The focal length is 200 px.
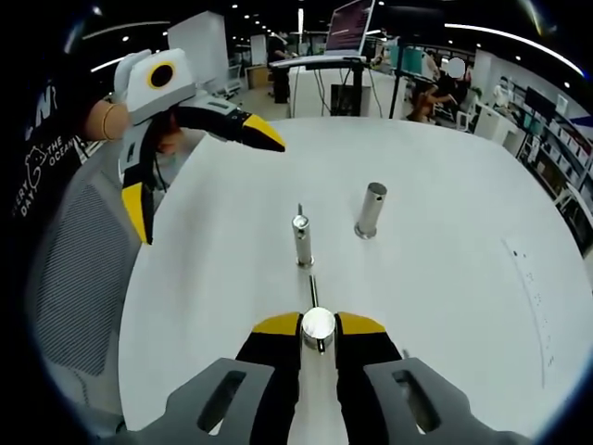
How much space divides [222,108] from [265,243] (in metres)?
0.157

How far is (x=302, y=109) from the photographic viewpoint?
5.688 feet

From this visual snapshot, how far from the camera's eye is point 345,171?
303 mm

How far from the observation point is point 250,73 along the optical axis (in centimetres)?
343.1

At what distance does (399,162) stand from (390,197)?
0.112 metres

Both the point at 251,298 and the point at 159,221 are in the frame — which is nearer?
the point at 251,298

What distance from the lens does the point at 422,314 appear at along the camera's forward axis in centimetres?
15.6

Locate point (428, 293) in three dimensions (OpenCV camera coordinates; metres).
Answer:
(0.125, 0.070, 0.170)

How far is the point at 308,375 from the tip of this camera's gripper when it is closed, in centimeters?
6.3

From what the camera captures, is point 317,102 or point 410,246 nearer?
point 410,246

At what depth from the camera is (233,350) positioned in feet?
0.466

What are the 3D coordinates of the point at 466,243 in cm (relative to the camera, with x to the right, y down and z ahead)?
(21.6, 2.3, 20.6)

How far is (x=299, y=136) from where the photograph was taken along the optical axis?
394 mm

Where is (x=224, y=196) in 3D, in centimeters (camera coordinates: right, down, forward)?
(-12.7, -4.6, 27.6)

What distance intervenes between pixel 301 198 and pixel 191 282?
0.577 ft

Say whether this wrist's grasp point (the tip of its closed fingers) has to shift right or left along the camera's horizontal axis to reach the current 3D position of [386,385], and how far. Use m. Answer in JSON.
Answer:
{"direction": "right", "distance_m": 0.020}

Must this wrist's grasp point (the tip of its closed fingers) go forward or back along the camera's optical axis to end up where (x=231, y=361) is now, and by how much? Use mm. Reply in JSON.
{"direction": "back", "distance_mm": 72}

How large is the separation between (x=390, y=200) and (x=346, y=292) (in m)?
0.149

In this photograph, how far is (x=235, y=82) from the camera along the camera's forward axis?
119.61 inches

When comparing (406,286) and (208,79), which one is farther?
(208,79)

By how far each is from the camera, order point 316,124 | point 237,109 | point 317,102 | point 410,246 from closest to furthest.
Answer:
point 237,109
point 410,246
point 316,124
point 317,102

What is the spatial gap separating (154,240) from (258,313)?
199mm

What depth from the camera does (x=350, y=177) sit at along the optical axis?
0.961 feet

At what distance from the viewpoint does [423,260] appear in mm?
195

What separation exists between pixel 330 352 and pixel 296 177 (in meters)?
0.241

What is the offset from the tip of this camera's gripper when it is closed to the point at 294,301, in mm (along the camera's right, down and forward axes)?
(-18, 9, 49)

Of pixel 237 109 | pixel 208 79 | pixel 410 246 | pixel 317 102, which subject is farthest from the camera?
pixel 208 79
